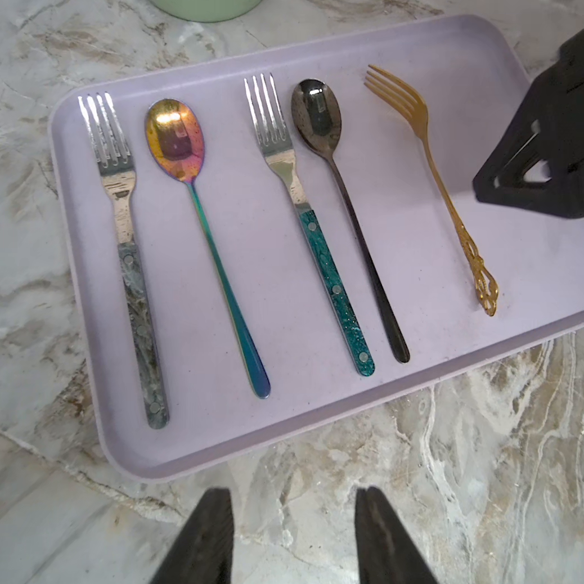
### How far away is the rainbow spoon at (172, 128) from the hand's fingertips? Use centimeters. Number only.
24.6

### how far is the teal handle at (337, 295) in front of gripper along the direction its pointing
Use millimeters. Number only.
164

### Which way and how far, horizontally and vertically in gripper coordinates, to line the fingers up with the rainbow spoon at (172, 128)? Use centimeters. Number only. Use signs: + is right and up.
[-8.9, 6.2]

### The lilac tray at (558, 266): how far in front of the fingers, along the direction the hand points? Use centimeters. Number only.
20.0

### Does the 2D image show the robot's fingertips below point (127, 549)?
no

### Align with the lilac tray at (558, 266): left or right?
right

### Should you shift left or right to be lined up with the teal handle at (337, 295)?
right

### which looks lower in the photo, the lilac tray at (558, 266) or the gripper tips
the gripper tips

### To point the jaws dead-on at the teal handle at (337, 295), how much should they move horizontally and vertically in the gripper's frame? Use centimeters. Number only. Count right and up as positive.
[2.5, -3.2]

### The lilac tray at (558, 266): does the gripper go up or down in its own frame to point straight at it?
down

